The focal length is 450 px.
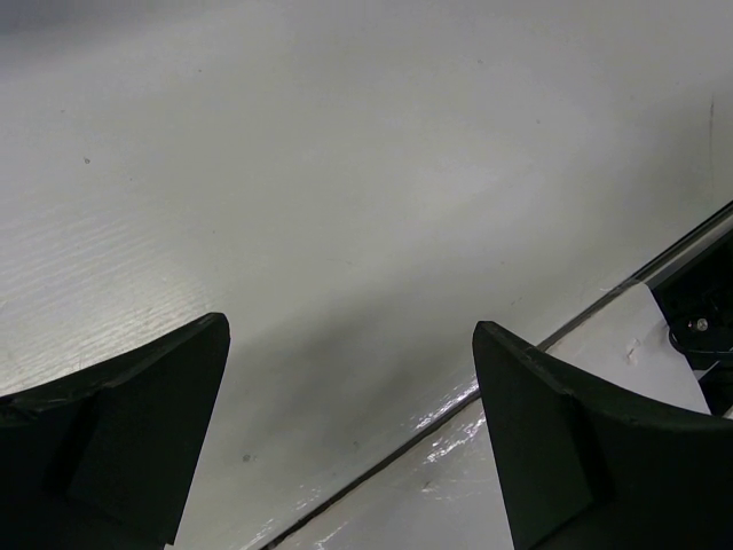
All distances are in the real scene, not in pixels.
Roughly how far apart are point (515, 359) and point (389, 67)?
0.849ft

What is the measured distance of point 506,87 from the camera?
13.08 inches

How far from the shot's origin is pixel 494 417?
125 millimetres

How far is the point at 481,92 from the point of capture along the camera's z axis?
32.5cm

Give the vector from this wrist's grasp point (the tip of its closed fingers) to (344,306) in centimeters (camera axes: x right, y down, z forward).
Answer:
(-0.7, 0.0, 12.0)

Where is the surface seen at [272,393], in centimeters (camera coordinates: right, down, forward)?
(-5.2, 6.3, 25.0)

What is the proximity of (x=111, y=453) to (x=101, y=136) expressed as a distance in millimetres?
218

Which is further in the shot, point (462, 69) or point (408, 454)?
point (462, 69)

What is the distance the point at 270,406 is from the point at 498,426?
0.520 ft

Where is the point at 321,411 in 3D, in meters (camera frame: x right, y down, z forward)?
(-0.026, 0.075, 0.256)

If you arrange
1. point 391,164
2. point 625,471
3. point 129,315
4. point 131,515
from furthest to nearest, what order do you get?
1. point 391,164
2. point 129,315
3. point 131,515
4. point 625,471

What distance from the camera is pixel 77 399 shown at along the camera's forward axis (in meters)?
0.079

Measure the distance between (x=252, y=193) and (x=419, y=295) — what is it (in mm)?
119

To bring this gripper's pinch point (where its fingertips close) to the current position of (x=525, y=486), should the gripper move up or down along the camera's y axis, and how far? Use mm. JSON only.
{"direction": "down", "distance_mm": 30}

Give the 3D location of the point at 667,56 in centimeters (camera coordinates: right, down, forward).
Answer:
(26.3, -19.5, 39.0)

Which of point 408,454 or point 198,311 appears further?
point 408,454

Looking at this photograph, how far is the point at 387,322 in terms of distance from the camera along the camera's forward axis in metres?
0.276

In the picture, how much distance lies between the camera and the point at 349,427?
0.259 m

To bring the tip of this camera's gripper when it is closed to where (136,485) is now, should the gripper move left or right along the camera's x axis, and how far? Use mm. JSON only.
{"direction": "left", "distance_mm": 43}

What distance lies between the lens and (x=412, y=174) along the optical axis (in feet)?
0.976

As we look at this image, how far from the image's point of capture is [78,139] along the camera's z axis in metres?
0.242

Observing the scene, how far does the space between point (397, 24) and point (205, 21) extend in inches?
5.07

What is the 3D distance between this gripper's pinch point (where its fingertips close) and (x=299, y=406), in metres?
0.121

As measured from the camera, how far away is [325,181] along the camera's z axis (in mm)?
279

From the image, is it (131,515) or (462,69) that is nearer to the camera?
(131,515)

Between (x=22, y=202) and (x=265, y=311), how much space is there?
13.5cm

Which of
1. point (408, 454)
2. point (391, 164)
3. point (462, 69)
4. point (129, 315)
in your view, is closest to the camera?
point (129, 315)
